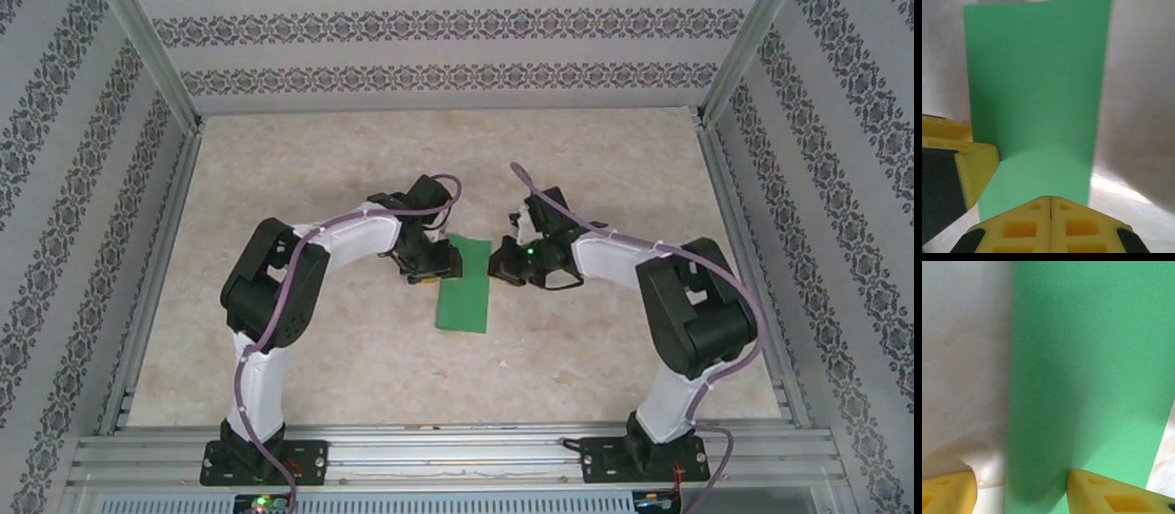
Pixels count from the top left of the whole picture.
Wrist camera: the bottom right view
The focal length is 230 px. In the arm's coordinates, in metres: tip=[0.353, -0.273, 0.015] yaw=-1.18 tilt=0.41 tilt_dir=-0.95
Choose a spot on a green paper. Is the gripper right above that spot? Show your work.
Green paper: at (1037, 487)
Going straight down, the gripper lands at: (1016, 477)
Offset right in the picture: about 0.010 m
Offset up in the picture: about -0.008 m
Picture right, in the arm's axes = (cos(yaw), sin(yaw)) = (cos(-1.18), sin(-1.18)) = (0.381, -0.925)
Picture up, in the arm's axes = (-sin(yaw), cos(yaw)) = (0.925, 0.381)
Move = offset right * picture right + offset up * picture up = 0.010 * (0.381, -0.925) + (-0.008) * (0.925, 0.381) = (-0.004, -0.012) m
Goal = tip + move = (0.353, -0.273) + (-0.004, -0.012) = (0.349, -0.285) m
Length of the move = sqrt((-0.004)^2 + (-0.012)^2) = 0.013 m
Lined up (within 0.02 m)? 0.013 < 0.02, so yes
